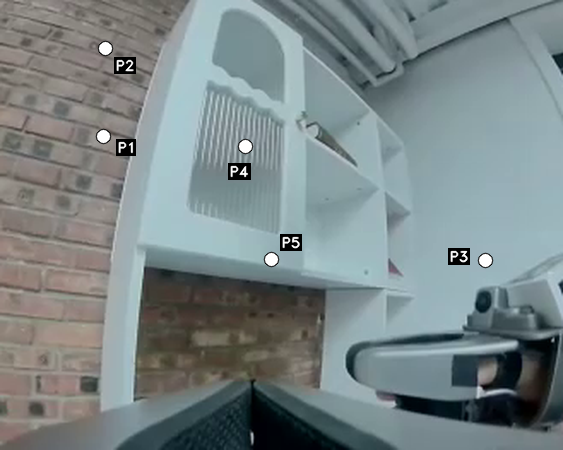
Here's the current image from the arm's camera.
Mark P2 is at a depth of 58.2 centimetres.
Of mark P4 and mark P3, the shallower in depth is mark P4.
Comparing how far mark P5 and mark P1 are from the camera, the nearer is mark P5.
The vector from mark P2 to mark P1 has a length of 29.9 centimetres.
